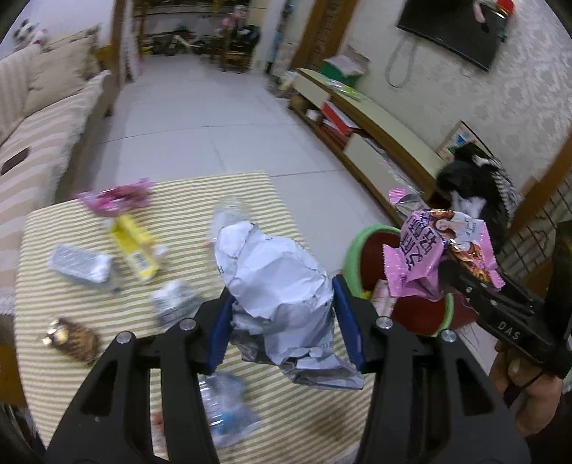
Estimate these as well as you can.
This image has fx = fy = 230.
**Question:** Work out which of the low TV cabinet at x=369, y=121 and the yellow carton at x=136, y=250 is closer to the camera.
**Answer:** yellow carton

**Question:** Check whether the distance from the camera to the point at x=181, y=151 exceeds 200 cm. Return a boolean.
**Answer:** false

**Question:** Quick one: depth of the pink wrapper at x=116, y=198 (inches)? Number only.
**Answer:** 10.2

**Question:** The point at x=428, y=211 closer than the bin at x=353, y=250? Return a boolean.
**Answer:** true

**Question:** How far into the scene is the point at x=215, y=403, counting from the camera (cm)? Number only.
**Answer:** 16.2

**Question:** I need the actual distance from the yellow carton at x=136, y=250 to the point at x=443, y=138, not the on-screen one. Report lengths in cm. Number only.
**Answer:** 157.1

